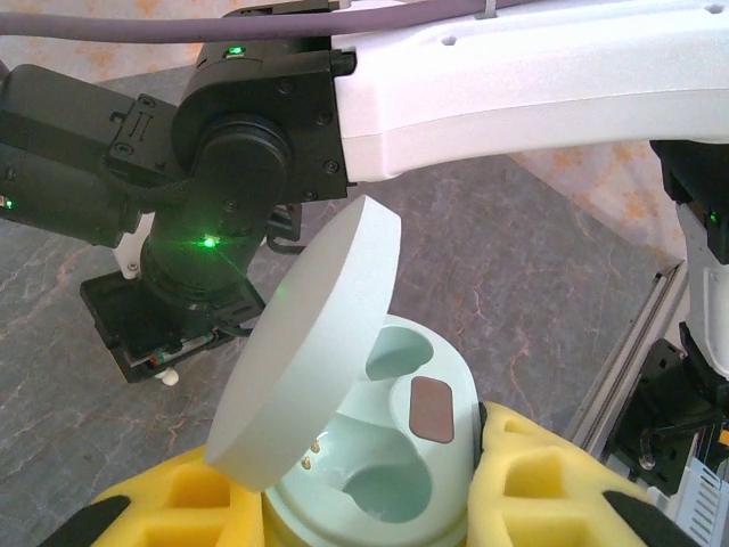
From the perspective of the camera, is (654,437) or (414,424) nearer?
(414,424)

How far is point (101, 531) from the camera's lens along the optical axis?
0.055 metres

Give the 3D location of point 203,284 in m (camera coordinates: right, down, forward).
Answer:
(-0.083, 0.005, 0.240)

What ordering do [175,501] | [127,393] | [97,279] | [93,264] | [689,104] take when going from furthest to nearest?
[93,264]
[127,393]
[97,279]
[689,104]
[175,501]

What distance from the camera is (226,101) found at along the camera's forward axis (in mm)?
156

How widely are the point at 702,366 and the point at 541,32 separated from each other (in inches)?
15.10

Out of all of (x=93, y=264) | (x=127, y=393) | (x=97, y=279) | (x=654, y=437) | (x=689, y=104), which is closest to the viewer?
(x=689, y=104)

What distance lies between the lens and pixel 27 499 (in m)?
0.295

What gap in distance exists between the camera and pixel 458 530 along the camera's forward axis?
0.225 ft

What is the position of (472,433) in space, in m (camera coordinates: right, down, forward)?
(0.021, 0.029, 0.082)

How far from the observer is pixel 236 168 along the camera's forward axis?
0.163 metres

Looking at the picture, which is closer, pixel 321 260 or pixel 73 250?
pixel 321 260

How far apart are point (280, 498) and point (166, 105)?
19.8 cm

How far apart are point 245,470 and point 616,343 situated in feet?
1.911

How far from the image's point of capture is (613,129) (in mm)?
180

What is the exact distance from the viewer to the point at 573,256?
0.626 m

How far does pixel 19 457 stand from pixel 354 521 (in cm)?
35.0

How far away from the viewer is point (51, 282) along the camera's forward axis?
0.396 meters

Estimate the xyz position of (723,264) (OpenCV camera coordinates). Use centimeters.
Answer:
(19.4, -0.5, 23.5)

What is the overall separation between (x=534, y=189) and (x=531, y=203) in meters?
0.041

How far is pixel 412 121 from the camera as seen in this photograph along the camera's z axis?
168 millimetres

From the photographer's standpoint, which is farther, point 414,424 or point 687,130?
point 687,130

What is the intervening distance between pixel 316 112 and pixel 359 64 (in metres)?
0.022
